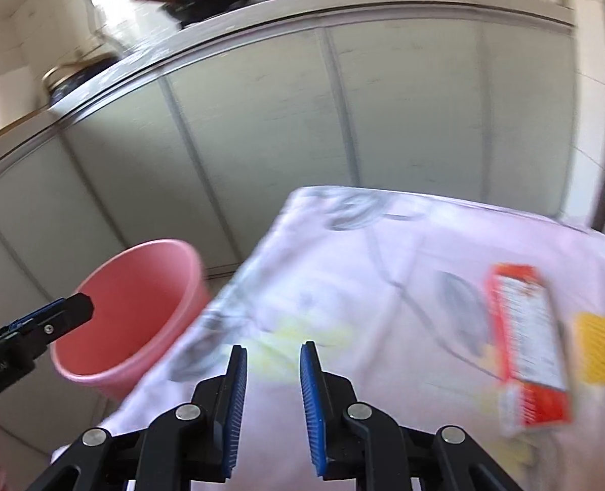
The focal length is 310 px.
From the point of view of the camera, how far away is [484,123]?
69.1 cm

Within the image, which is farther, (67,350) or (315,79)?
(315,79)

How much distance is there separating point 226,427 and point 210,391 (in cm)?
1.7

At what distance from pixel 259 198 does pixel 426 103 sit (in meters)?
0.518

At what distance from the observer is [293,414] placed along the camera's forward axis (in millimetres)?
191

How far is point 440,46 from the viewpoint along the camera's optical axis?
0.582 meters

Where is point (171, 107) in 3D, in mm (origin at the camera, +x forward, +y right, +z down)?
(682, -318, -356)

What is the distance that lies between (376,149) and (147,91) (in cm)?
59.8

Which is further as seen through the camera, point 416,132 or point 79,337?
point 416,132

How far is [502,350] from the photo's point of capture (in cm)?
18.5

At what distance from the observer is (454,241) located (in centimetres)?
28.3

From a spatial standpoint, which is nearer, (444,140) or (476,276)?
(476,276)

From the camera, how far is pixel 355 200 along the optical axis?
0.356 m

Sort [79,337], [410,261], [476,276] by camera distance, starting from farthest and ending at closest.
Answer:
[79,337]
[410,261]
[476,276]

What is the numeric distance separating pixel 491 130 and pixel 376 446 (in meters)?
0.894

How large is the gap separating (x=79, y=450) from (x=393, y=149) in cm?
82.5

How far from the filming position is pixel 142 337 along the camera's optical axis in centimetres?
43.5

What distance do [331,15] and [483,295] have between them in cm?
64.5

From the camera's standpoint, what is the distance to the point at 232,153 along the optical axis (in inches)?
30.41

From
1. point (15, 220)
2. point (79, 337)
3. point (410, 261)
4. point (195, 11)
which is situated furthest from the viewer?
point (195, 11)

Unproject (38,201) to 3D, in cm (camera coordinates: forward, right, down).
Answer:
(59.2, -67.8, -13.6)

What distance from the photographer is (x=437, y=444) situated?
6.2cm

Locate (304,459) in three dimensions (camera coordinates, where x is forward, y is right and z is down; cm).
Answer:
(16.4, 0.4, 13.4)
